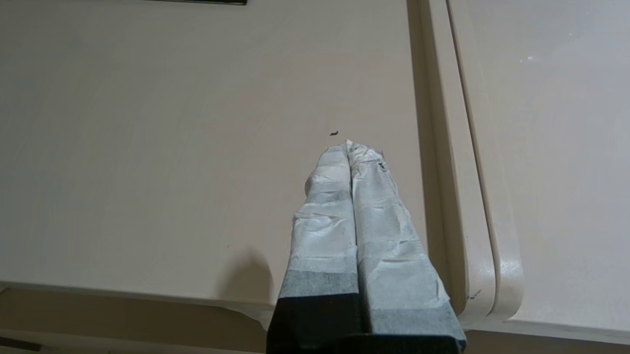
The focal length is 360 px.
<question>Find the depth of the spot at column 9, row 262. (in millimeters) Number only.</question>
<answer>217</answer>
<question>Next, the distance between the spot at column 594, row 204 and the raised ledge at column 451, row 155. (in millimeters) Number only.</question>
<answer>104</answer>
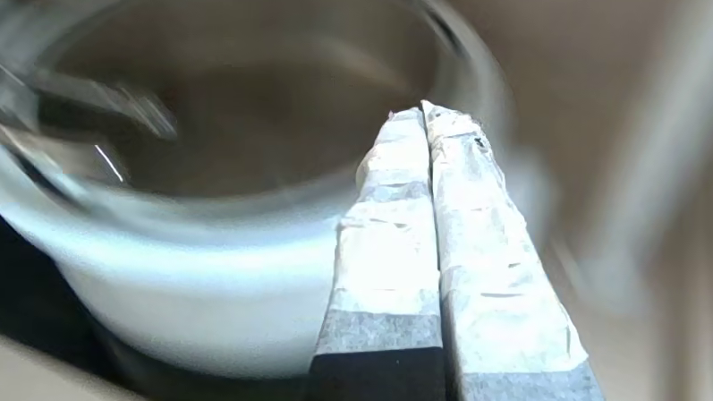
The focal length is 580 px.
<question>Find the depth of the spot at column 21, row 361. (in millimeters) Number only.</question>
<answer>363</answer>
<question>Next, the distance between the spot at column 21, row 361 and the spot at column 260, row 96. (in millimeters) Number only.</question>
<answer>259</answer>
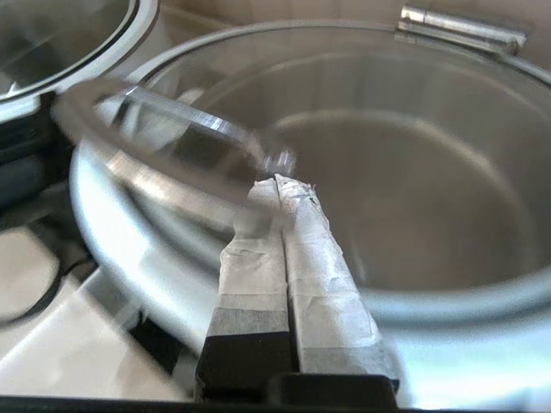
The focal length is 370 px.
<question>Find the depth of the spot at column 439, row 25. (in millimeters) Number only.</question>
<answer>364</answer>
<question>Next, the distance between the spot at column 17, row 279 and the spot at column 83, row 328. (in millimeters) Number only.</question>
<answer>113</answer>
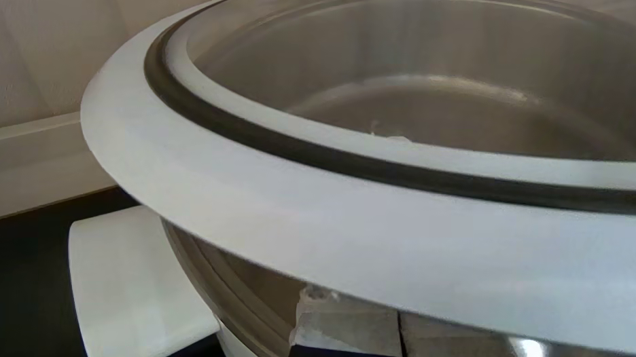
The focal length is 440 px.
<question>Find the depth of the spot at column 46, row 144. (in millimeters) Number only.</question>
<answer>391</answer>
<question>Next, the distance between the stub handle at column 126, row 293 and the spot at column 0, row 49. (in millimeters) Number only.</question>
<answer>291</answer>
